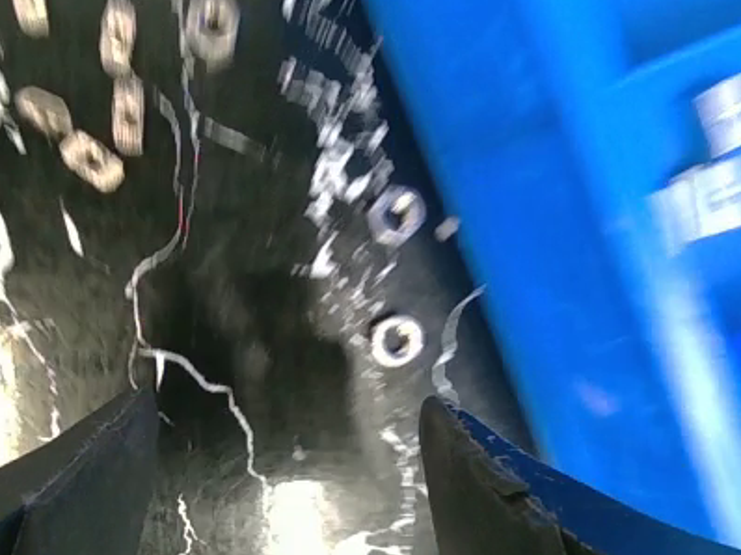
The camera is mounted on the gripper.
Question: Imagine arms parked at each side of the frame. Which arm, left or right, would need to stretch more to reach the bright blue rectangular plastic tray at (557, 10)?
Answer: left

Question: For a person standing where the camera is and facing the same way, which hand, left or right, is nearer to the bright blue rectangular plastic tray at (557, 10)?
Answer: right

